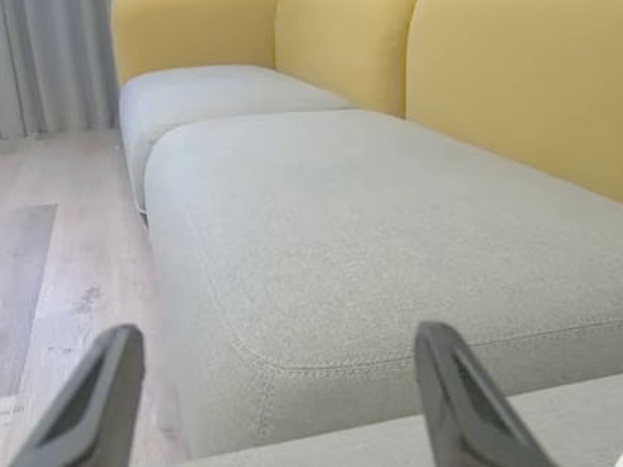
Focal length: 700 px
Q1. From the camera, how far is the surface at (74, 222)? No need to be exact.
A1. 198 cm.

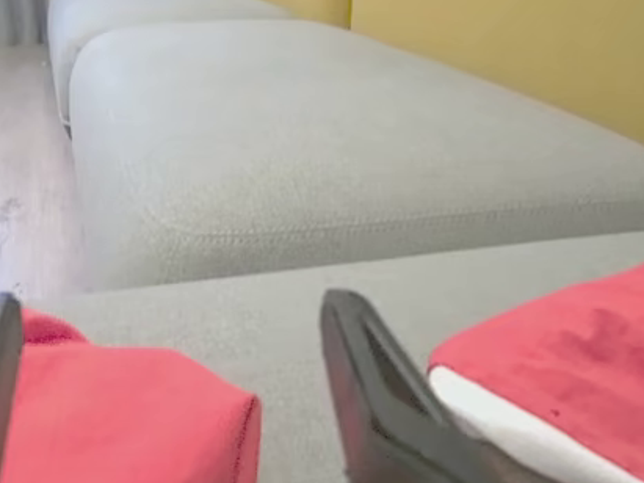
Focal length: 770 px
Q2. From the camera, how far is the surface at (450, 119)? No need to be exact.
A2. 82 cm.

